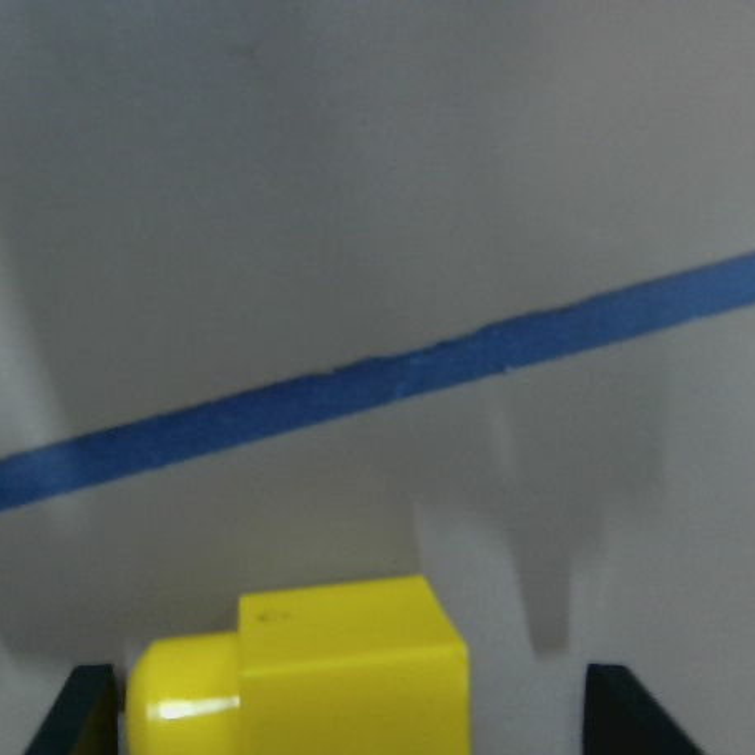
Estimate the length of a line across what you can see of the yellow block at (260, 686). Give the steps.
Real size: about 6.1 cm
Edges: (130, 686), (467, 686)
Size in pixels = 467 - 130 = 337 px
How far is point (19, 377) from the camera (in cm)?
14.5
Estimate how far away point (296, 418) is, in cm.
15.2
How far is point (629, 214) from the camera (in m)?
0.15
